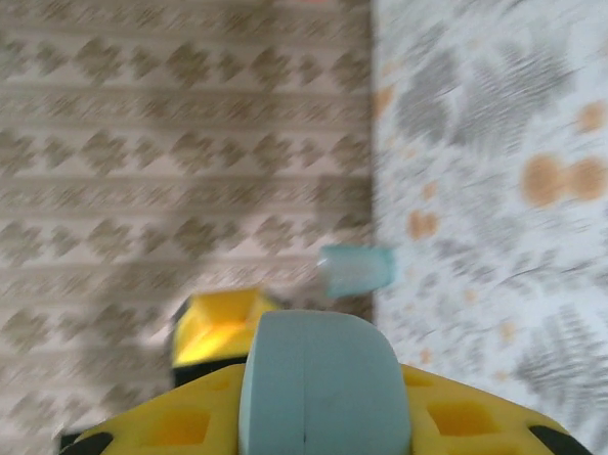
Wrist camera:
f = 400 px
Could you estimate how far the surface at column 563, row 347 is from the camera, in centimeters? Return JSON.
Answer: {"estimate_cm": 27.6}
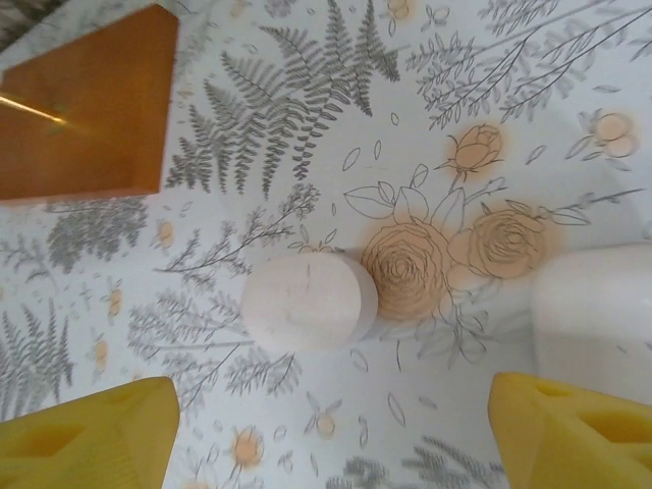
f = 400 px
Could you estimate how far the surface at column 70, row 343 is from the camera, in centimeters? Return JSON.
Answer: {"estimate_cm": 28.1}
